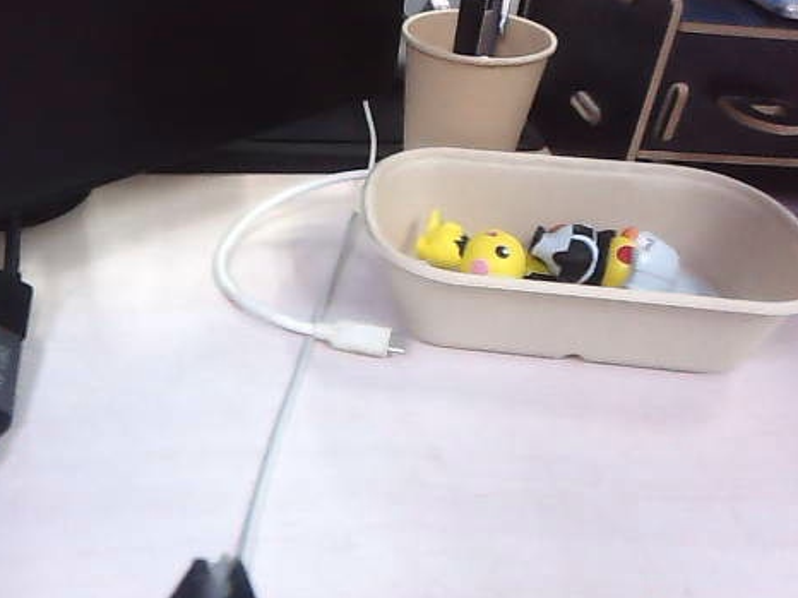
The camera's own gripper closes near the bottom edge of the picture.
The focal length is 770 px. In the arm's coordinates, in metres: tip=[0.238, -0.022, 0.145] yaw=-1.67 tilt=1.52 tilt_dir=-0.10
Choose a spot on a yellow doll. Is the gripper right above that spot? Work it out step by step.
Yellow doll: pixel (476, 252)
Where the gripper would land: below the image
Gap right in the image ≈ 0.090 m
Gap up in the image ≈ 0.238 m
Image right, in the arm's axes = (cos(yaw), sin(yaw)) = (cos(-1.67), sin(-1.67)) = (-0.099, -0.995)
Image up, in the arm's axes = (-sin(yaw), cos(yaw)) = (0.995, -0.099)
Move = gap right × image right + gap up × image up = 0.090 × (-0.099, -0.995) + 0.238 × (0.995, -0.099) = (0.228, -0.113) m
New position = tip + move = (0.238, -0.022) + (0.228, -0.113) = (0.466, -0.135) m
Length of the move = √(0.228² + (-0.113)²) = 0.254 m
Lined up (within 0.02 m)? 0.254 ≥ 0.02, so no
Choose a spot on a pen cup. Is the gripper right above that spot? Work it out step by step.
Pen cup: pixel (473, 76)
Where the gripper would land: below the image
Gap right in the image ≈ 0.090 m
Gap up in the image ≈ 0.300 m
Image right, in the arm's axes = (cos(yaw), sin(yaw)) = (cos(-1.67), sin(-1.67)) = (-0.099, -0.995)
Image up, in the arm's axes = (-sin(yaw), cos(yaw)) = (0.995, -0.099)
Move = gap right × image right + gap up × image up = 0.090 × (-0.099, -0.995) + 0.300 × (0.995, -0.099) = (0.290, -0.119) m
New position = tip + move = (0.238, -0.022) + (0.290, -0.119) = (0.528, -0.141) m
Length of the move = √(0.290² + (-0.119)²) = 0.313 m
Lined up (within 0.02 m)? 0.313 ≥ 0.02, so no
